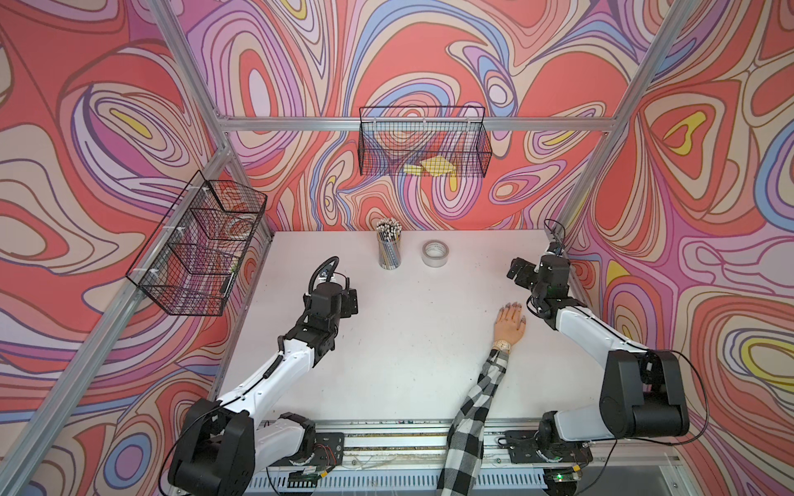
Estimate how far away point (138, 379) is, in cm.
64.9
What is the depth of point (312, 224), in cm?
123.2
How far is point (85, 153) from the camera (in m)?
0.54
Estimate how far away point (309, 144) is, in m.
0.99
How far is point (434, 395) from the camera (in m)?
0.84
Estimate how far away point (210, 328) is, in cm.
89.8
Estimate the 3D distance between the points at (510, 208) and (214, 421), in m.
1.12
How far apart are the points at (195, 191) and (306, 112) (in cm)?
38.4
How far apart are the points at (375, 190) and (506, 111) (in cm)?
50.0
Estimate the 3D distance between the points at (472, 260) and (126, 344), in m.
1.01
